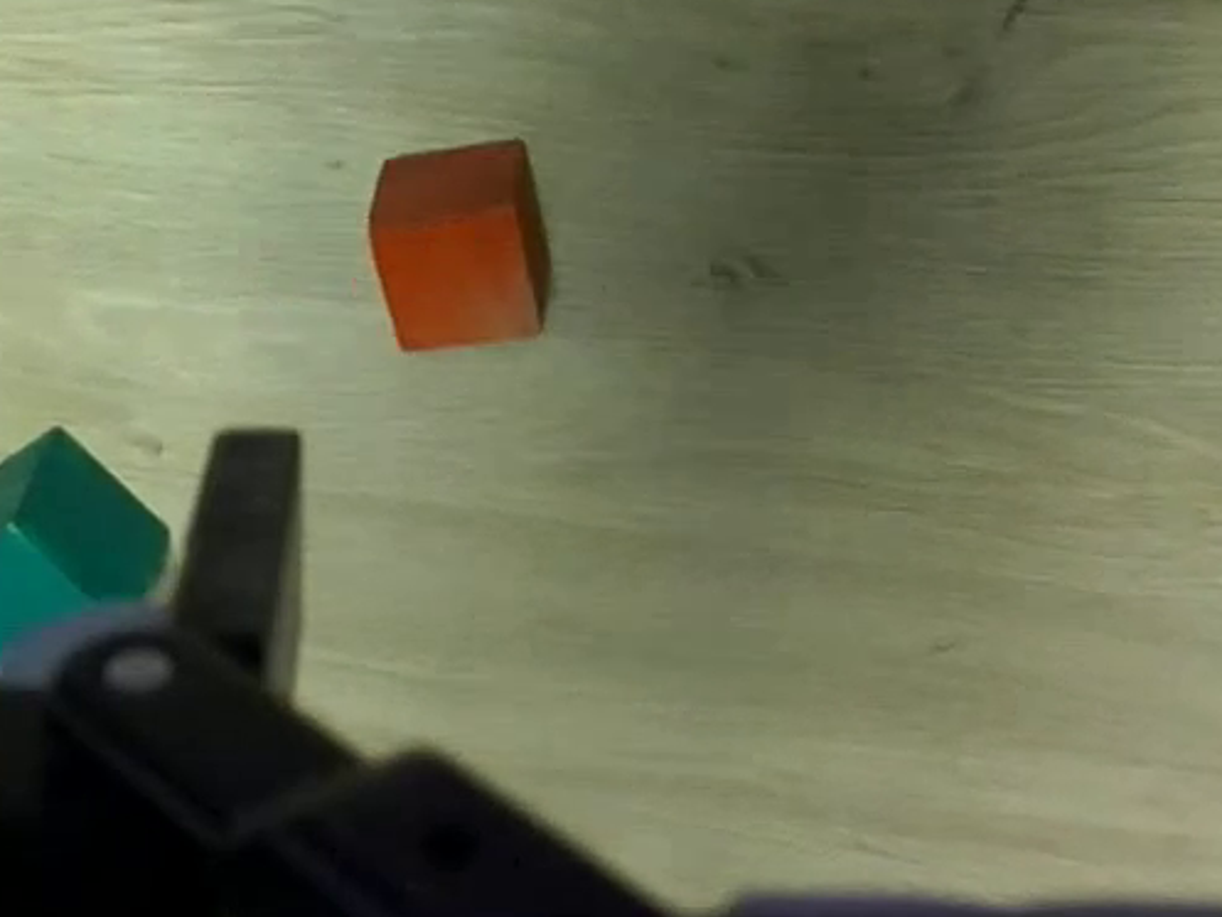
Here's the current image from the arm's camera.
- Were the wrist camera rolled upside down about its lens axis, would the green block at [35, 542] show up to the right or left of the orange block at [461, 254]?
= right
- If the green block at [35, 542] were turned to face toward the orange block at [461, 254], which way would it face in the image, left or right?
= right
